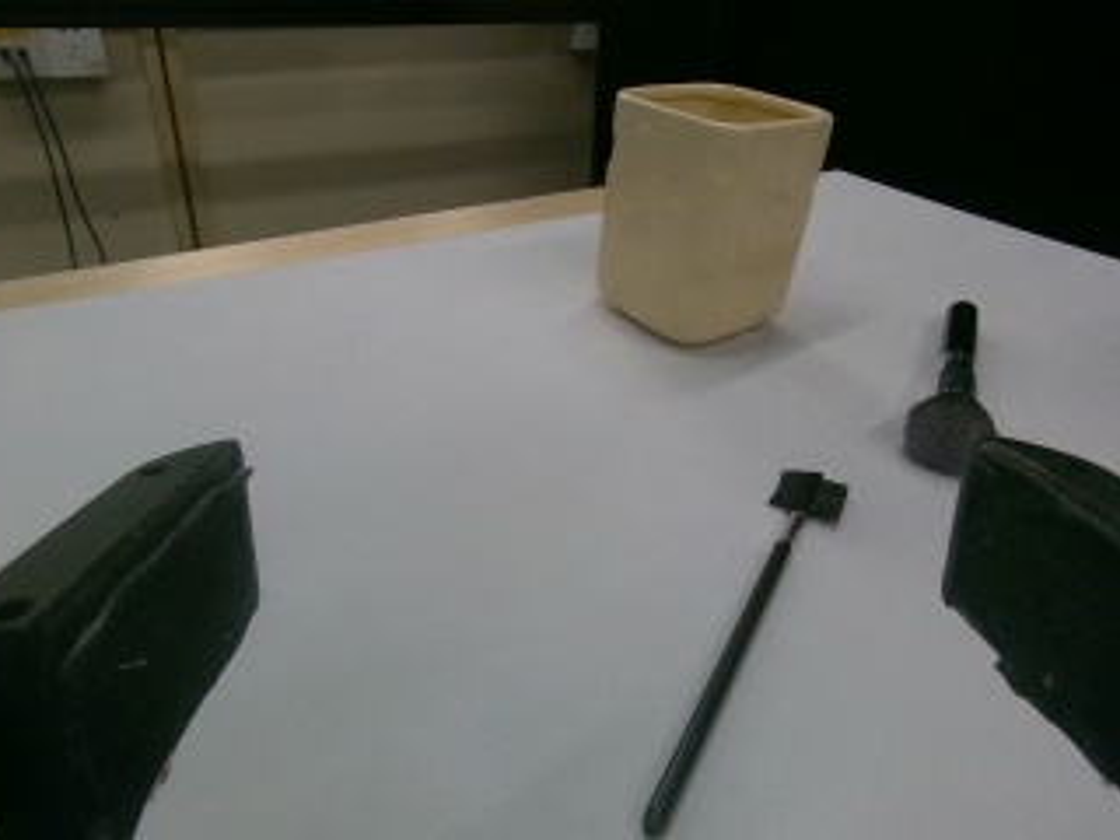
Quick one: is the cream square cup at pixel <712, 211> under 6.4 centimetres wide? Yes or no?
no
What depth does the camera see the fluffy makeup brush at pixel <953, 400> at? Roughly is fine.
30 centimetres
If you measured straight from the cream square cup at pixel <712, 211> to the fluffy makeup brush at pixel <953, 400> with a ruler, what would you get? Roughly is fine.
13 centimetres
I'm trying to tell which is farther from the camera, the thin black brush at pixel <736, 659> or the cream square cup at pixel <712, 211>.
the cream square cup
